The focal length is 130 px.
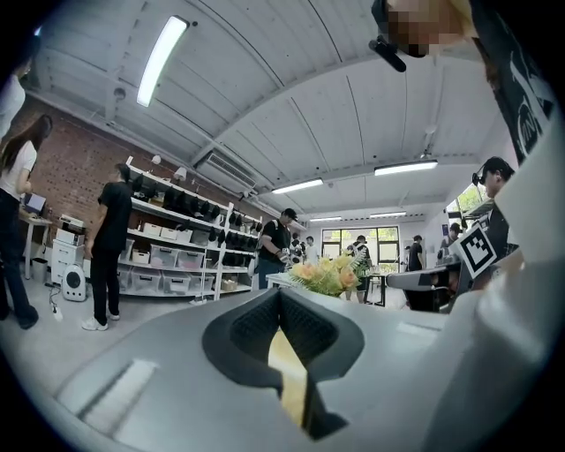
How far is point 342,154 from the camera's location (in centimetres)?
230.4

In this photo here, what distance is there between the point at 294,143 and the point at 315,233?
4108 millimetres

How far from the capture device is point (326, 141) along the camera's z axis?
2.070 meters

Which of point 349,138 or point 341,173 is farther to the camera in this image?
point 341,173

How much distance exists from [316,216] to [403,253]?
409.9 cm

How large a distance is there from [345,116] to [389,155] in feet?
4.357

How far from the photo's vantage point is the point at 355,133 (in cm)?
179.0

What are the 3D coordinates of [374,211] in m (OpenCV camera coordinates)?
(3.580, -0.486, 4.439)

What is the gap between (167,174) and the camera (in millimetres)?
2162

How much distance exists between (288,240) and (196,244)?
5.359 ft

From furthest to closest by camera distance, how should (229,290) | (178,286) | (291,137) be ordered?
(229,290)
(291,137)
(178,286)

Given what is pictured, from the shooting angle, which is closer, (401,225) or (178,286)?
(178,286)

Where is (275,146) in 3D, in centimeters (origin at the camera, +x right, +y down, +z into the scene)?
(-9.1, -148.8, 234.8)

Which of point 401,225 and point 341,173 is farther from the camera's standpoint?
point 401,225

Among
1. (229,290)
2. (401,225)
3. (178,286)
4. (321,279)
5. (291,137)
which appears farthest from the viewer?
(401,225)

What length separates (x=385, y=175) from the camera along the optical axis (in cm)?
258.9

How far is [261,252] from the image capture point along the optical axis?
1.903m

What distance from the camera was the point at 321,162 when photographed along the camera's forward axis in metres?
2.633

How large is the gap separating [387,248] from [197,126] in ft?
24.101

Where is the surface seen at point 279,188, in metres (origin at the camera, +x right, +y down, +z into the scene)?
(-0.028, -0.835, 3.037)

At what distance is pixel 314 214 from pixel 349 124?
365.4 cm

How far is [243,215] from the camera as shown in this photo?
3.093m

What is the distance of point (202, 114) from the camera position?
160.3 centimetres
